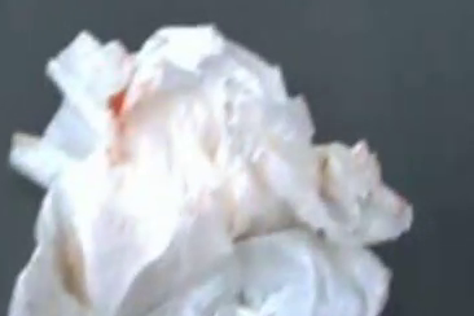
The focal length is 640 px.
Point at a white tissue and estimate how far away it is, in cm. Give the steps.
Position in the image: (203, 288)
Endpoints: (37, 223), (385, 268)
Span in pixels = √((385 - 37)² + (268 - 223)²) = 351 px
Actual span ≈ 9.6 cm
Depth = focal length · actual span / span in pixels = 640 · 9.6 / 351 = 17.5 cm
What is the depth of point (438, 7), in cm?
25.3
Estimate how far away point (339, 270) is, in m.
0.17
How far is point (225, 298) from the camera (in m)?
0.17
